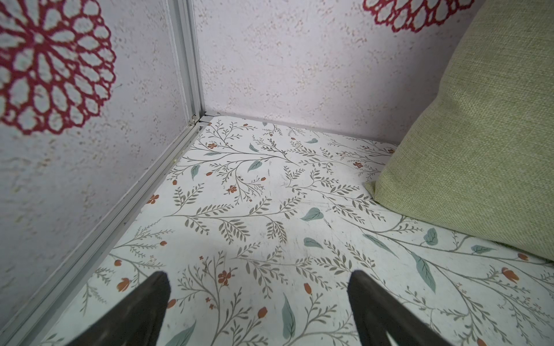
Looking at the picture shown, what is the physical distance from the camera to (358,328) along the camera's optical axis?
0.294 ft

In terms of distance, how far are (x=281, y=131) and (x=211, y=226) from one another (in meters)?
0.23

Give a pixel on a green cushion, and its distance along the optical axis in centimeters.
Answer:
[479, 150], 17.6 centimeters

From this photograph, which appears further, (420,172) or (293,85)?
(293,85)

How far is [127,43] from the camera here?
0.29 metres

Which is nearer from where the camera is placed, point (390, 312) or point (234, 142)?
point (390, 312)

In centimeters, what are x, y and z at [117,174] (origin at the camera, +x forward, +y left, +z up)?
(29.6, 22.2, -0.4)

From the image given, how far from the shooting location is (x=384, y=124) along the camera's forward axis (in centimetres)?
41.1

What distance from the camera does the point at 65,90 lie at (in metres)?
0.22

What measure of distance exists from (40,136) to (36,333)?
0.588 ft

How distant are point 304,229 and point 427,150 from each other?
15.9cm

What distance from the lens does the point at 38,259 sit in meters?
0.21

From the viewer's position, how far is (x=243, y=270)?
0.673 ft

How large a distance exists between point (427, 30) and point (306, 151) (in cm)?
26.0

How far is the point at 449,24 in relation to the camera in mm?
300

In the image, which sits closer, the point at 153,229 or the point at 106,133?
the point at 153,229

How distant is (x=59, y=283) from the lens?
0.19 meters

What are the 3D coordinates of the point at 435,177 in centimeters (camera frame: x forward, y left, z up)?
(20.7, -18.5, -0.6)
